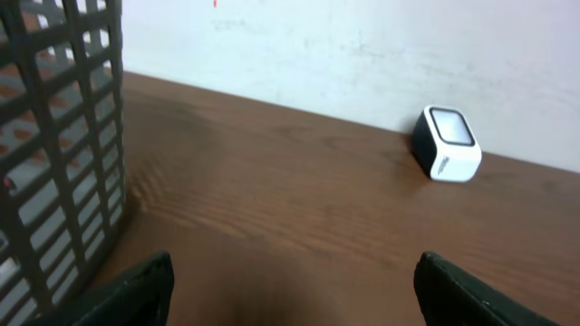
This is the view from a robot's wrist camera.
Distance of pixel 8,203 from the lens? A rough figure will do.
6 in.

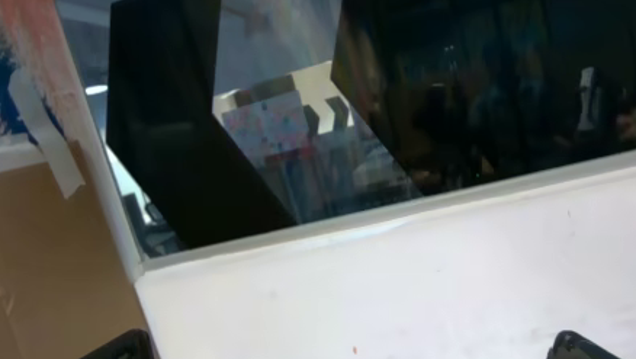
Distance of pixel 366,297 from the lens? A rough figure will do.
29 in.

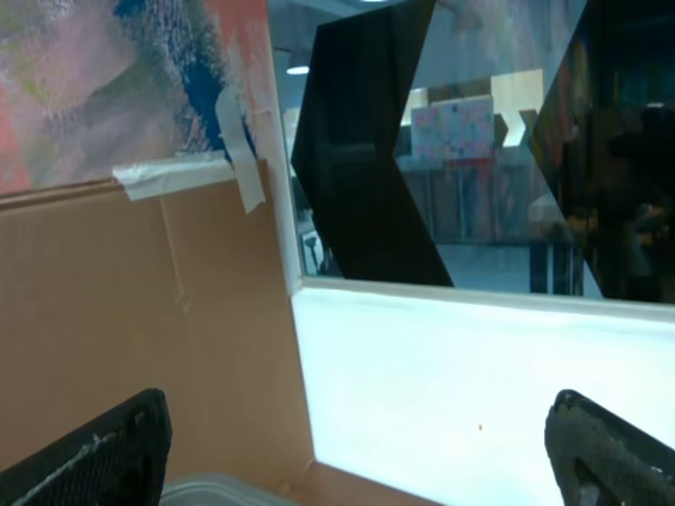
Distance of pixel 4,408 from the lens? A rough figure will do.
19 in.

